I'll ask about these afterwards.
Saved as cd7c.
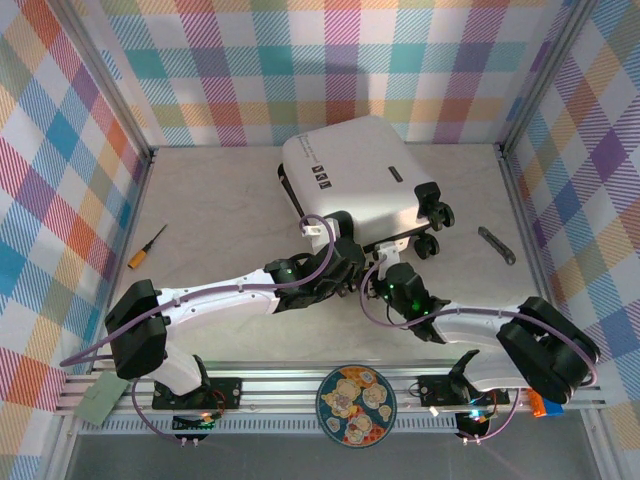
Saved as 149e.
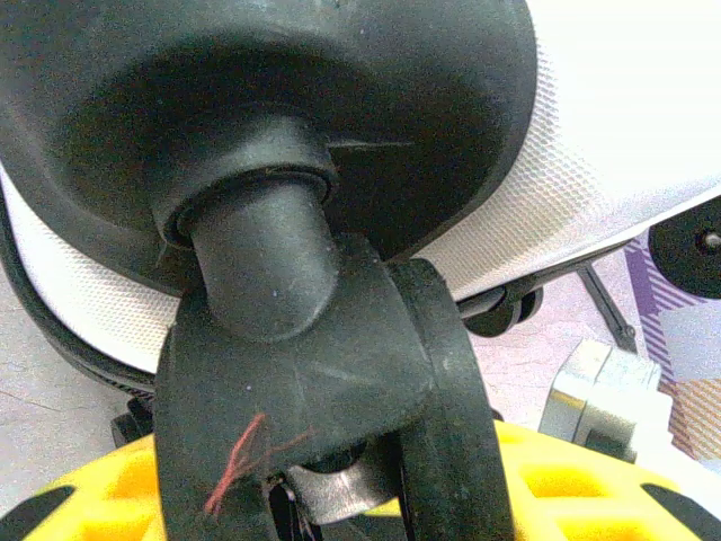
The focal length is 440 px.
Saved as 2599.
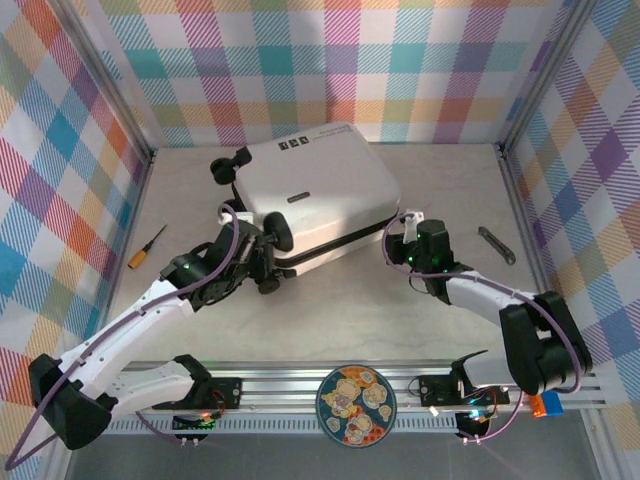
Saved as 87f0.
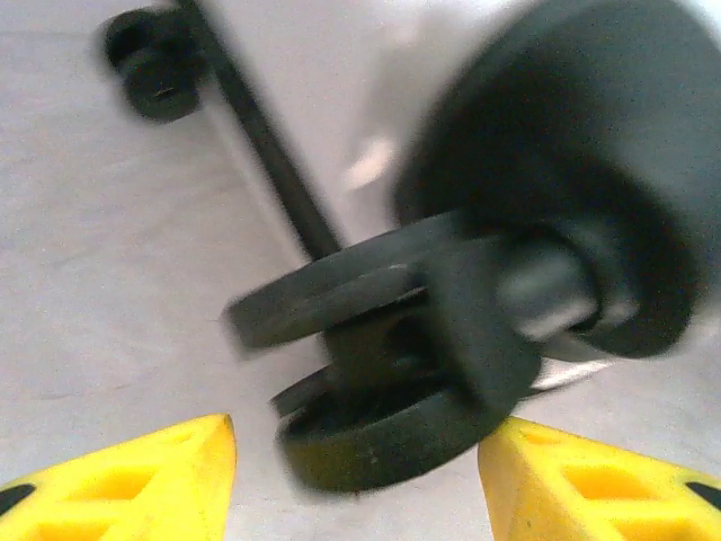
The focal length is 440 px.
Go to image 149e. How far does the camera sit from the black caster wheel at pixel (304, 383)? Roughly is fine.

5cm.

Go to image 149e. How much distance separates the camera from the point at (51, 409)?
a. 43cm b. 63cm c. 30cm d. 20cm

d

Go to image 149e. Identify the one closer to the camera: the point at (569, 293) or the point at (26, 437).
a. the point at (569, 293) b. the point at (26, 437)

b

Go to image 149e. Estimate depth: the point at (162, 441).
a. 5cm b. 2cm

a

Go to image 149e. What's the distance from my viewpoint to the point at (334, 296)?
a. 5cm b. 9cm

a

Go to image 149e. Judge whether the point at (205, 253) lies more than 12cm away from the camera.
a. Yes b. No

b

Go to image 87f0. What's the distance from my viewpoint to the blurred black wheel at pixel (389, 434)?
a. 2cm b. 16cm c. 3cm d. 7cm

d

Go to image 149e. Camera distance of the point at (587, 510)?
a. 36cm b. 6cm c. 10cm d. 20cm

b

